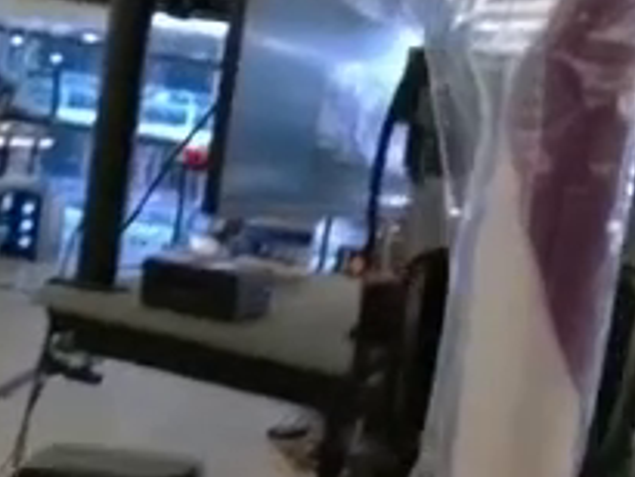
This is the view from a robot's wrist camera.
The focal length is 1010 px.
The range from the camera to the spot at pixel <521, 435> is 7.1 centimetres.
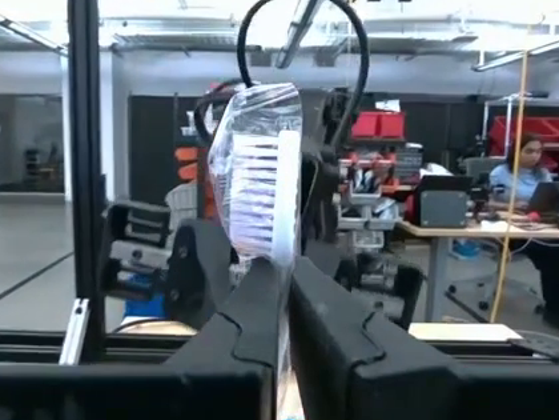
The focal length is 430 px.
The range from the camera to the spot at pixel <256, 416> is 3.6 centimetres.
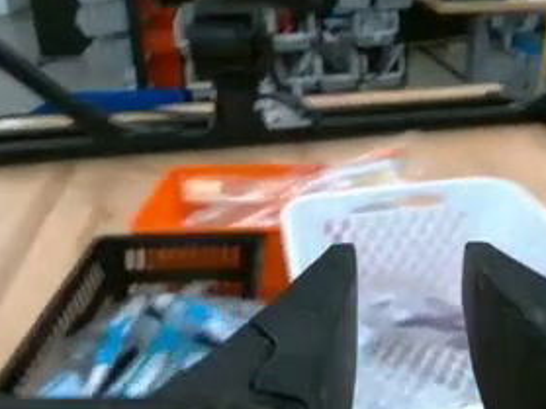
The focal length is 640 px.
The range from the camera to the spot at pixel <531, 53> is 382.3 centimetres.
